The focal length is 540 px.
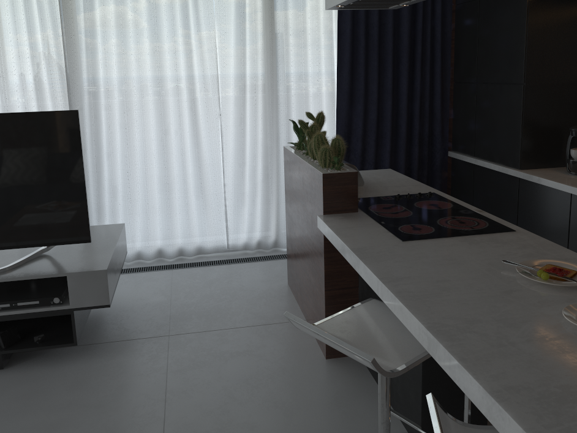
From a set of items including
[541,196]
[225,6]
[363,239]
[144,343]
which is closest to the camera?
[363,239]

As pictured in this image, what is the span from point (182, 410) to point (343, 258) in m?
1.01

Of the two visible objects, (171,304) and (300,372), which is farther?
(171,304)

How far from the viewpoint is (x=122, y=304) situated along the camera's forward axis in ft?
11.7

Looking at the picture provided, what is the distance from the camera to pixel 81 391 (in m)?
2.61

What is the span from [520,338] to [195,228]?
3.23 metres

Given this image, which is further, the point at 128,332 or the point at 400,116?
the point at 400,116

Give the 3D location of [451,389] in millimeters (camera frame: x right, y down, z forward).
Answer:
(613, 648, 2112)

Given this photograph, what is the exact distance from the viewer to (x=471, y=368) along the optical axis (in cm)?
129

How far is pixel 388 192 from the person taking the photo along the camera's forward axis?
307 cm

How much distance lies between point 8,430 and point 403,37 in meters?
3.61

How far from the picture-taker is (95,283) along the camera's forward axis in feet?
8.98

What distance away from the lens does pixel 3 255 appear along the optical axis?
2.99 m

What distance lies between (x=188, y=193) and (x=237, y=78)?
97 centimetres

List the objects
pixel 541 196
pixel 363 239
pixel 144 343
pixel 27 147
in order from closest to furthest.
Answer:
pixel 363 239
pixel 27 147
pixel 144 343
pixel 541 196

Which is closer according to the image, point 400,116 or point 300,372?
point 300,372

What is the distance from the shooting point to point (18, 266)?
2.81m

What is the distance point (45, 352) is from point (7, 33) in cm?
230

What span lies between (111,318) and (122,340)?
32 cm

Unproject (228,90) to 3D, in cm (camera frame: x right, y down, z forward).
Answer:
(-47, -97, 412)

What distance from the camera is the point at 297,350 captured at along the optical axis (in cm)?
293

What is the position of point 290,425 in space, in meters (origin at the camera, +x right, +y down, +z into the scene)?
(0.01, 0.86, 2.34)

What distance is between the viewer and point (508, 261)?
6.21ft
